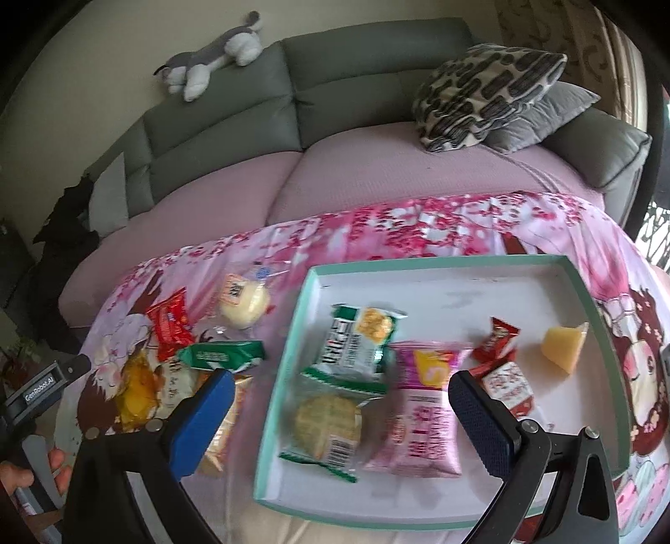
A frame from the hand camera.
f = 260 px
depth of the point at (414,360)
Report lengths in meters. Roughly 0.171 m from the viewpoint.
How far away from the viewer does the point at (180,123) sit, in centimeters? 79.3 cm from the camera.
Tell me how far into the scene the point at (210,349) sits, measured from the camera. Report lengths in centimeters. I'd say 21.9 cm.
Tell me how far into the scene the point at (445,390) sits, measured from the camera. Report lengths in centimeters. Its depth is about 14.9 cm.
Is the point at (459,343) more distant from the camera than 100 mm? yes
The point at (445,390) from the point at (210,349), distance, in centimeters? They're about 20.4 cm apart.
